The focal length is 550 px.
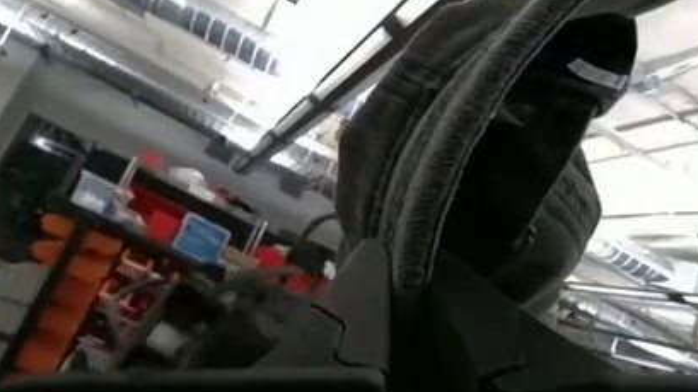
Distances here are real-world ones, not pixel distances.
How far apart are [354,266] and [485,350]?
0.098ft

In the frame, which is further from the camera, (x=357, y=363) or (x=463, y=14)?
(x=463, y=14)

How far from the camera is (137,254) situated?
2279mm

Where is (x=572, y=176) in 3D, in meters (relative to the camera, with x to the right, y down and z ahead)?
(0.048, -0.004, 0.118)

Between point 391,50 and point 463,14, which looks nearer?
point 463,14

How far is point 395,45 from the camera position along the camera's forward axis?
2322 mm

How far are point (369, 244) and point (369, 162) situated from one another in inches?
0.85

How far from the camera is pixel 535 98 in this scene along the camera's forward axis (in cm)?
11.2

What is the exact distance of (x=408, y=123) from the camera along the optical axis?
111mm

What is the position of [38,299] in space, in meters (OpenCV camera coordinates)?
(-1.278, 0.424, 2.254)

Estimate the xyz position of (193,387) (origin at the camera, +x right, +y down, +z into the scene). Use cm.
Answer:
(-1.0, 1.2, 3.5)

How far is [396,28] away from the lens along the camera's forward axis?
2267mm

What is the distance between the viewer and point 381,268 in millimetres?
89

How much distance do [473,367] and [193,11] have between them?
4.11m

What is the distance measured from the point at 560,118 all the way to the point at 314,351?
7.6cm

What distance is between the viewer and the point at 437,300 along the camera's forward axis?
0.258 feet

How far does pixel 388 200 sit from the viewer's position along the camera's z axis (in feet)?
0.35

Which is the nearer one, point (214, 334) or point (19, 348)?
point (214, 334)

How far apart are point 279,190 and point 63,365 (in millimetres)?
2983

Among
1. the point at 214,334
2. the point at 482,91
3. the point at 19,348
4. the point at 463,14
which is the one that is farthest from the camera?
the point at 19,348

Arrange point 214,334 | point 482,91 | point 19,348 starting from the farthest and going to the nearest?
point 19,348, point 214,334, point 482,91

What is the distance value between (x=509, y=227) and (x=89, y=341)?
2.46 m

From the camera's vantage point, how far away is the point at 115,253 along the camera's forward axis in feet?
7.70
